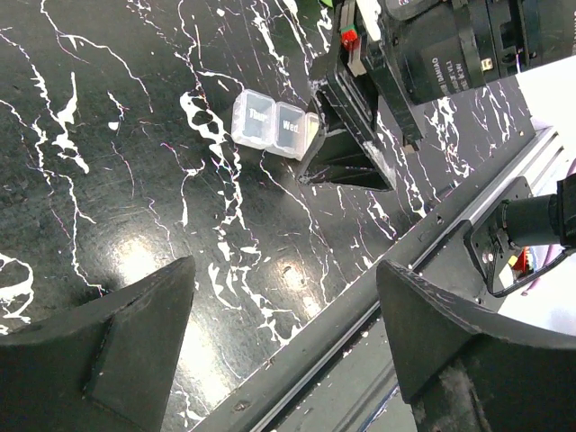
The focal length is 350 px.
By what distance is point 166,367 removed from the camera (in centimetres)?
11.6

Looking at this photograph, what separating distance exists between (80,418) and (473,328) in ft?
0.278

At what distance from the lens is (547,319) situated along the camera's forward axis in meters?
0.510

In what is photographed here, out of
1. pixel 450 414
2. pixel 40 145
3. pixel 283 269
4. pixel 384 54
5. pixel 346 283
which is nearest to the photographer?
pixel 450 414

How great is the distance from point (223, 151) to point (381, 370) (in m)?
0.236

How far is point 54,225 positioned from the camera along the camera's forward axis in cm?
20.0

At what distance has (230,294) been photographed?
0.252 metres

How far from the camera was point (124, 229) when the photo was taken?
0.721 feet

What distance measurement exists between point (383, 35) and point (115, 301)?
17.1cm

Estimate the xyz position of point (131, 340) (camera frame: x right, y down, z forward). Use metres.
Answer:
(-0.041, 0.031, 0.090)

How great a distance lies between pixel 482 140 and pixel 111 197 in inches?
18.80

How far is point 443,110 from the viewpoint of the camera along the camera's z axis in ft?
1.456

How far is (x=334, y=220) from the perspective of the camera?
31.6 cm

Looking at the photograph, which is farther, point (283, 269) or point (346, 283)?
point (346, 283)

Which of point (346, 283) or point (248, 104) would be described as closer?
point (248, 104)

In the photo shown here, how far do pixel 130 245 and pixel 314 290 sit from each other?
0.482 feet

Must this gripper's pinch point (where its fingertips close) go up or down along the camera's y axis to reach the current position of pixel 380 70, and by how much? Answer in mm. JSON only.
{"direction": "up", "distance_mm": 93}

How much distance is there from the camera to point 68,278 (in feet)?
0.654

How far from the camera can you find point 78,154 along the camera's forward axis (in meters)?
0.212

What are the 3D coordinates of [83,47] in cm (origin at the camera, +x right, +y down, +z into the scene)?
(-13.2, -11.0, 22.3)

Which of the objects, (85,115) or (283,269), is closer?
(85,115)

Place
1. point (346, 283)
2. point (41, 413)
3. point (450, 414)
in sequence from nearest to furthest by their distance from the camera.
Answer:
1. point (41, 413)
2. point (450, 414)
3. point (346, 283)

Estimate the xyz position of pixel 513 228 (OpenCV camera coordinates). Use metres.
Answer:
(0.284, 0.011, 0.441)

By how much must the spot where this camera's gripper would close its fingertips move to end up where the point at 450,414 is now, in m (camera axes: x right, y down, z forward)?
(0.040, 0.027, -0.068)

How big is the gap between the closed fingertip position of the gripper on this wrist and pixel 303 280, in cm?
14.2

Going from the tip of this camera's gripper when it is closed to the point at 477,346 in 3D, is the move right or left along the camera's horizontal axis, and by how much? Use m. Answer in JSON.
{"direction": "right", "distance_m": 0.040}
